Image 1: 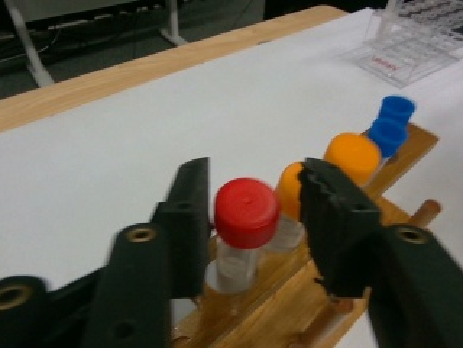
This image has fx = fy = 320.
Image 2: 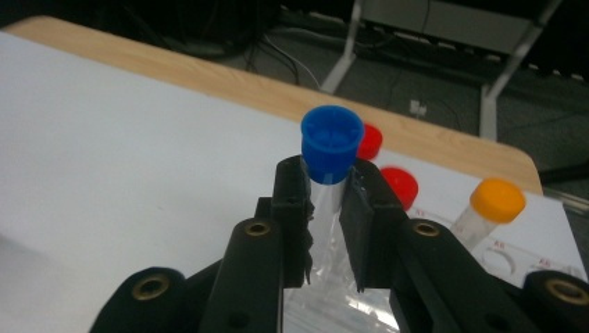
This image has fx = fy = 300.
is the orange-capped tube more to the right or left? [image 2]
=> right
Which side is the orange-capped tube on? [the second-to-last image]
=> right
